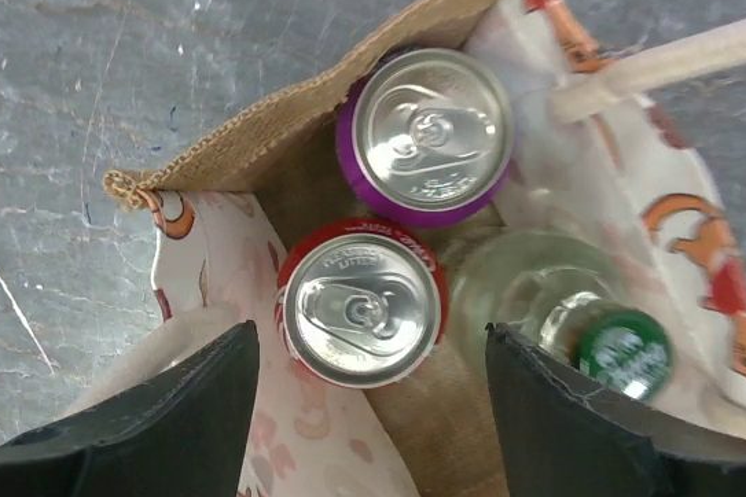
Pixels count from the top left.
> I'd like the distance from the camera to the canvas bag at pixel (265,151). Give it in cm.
17.2 cm.
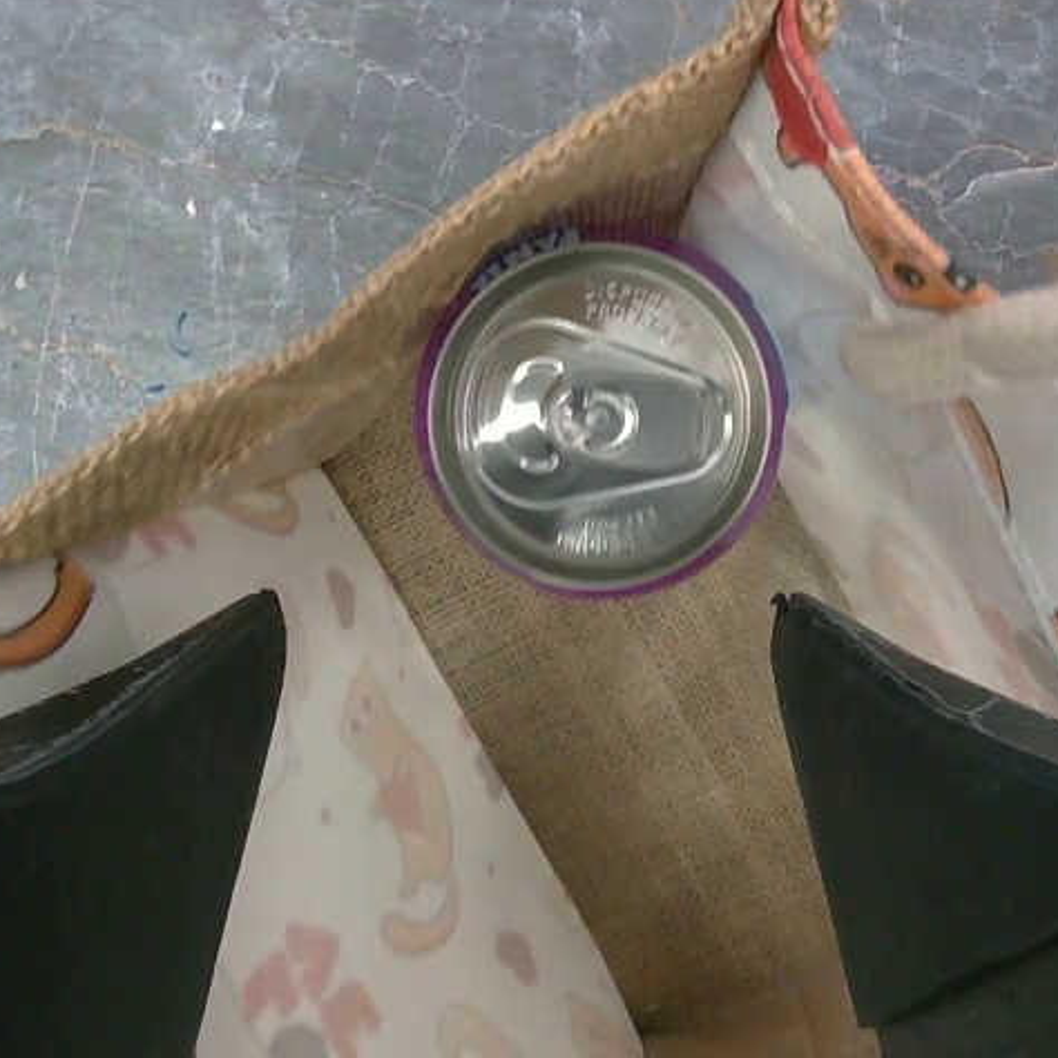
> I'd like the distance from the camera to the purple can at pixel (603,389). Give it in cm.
13.6 cm.
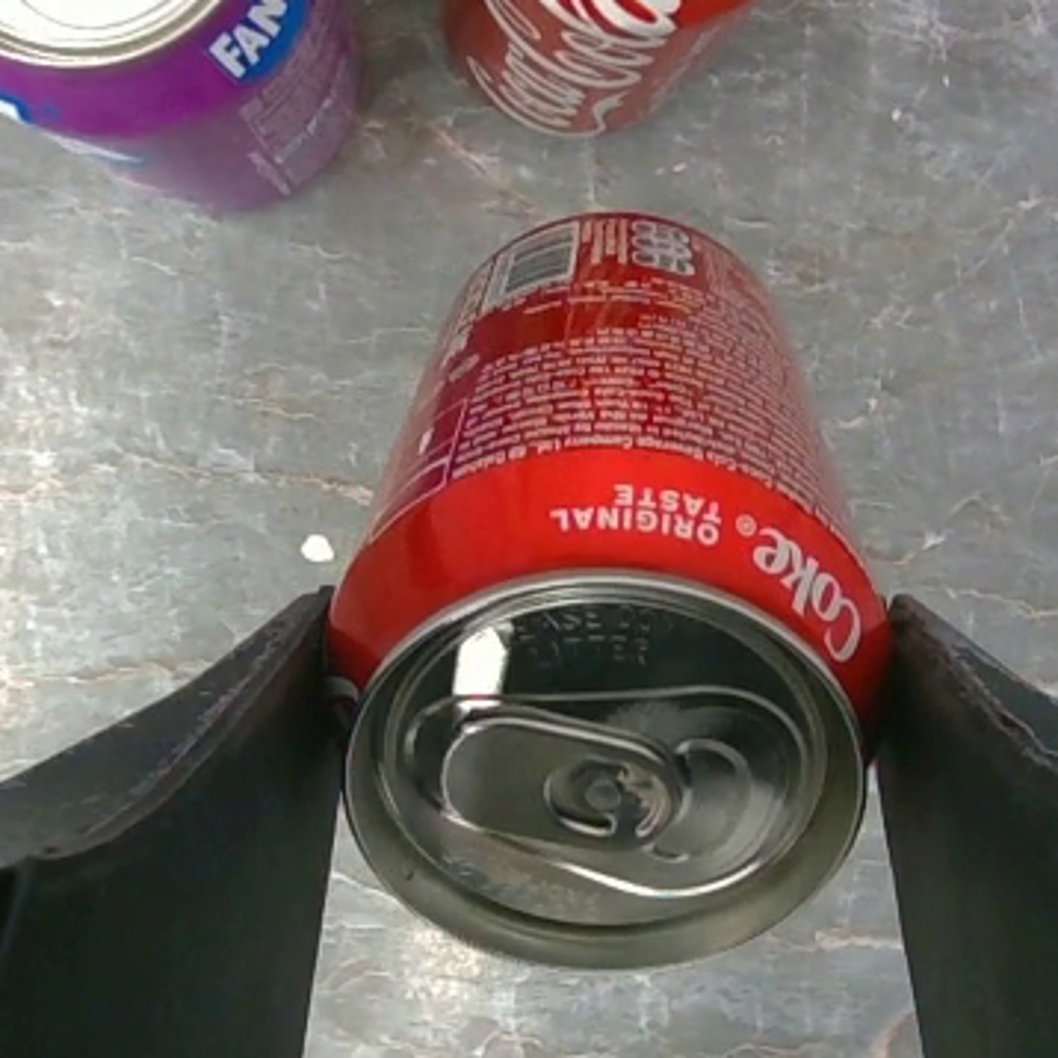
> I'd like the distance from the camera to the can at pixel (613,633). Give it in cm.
11.1 cm.
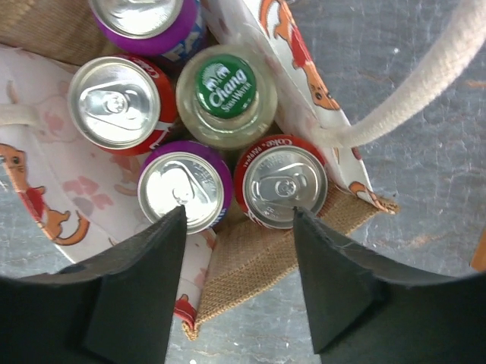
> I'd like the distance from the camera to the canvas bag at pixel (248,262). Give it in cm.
18.3 cm.
